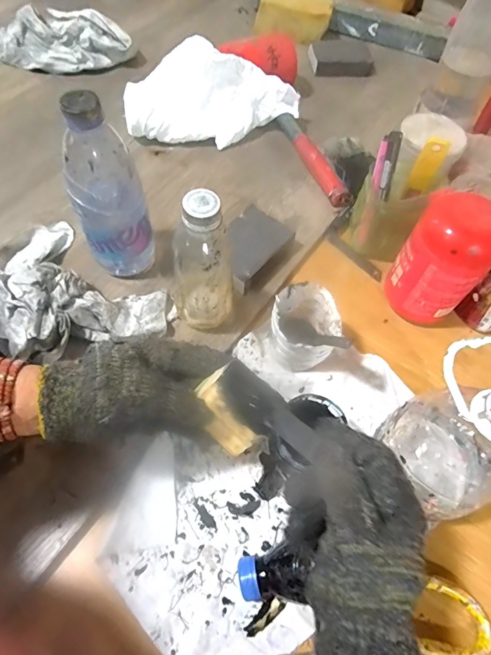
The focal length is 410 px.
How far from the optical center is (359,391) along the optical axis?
0.427m

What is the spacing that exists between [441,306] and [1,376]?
0.413 metres

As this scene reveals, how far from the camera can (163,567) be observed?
1.131 feet

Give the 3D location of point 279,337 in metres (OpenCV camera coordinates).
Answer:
(0.033, 0.010, 0.398)

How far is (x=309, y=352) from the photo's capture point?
0.386 m

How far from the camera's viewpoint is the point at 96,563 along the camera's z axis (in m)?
0.342

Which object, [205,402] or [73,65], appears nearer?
[205,402]

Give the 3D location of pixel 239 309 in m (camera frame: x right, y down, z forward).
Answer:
(-0.007, -0.020, 0.466)

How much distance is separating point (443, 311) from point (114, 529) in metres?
0.399

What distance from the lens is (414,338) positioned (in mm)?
466

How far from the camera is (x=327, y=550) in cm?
22.8

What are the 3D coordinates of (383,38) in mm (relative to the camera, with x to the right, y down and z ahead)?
(257, -536, 757)

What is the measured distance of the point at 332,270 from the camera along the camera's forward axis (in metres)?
0.514

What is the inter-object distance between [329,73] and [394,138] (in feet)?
1.158

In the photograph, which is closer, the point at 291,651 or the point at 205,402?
the point at 205,402

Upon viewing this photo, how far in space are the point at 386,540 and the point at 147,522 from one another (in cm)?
22.5

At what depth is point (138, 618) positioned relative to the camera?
1.077ft

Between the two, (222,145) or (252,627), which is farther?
(222,145)

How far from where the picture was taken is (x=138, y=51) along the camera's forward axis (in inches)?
26.83

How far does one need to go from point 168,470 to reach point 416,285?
12.32 inches

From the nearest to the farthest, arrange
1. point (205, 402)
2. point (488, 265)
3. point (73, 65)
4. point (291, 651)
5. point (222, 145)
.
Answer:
point (205, 402) < point (291, 651) < point (488, 265) < point (222, 145) < point (73, 65)

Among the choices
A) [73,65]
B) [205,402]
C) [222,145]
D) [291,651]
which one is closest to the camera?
[205,402]

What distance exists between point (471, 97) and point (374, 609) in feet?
2.018
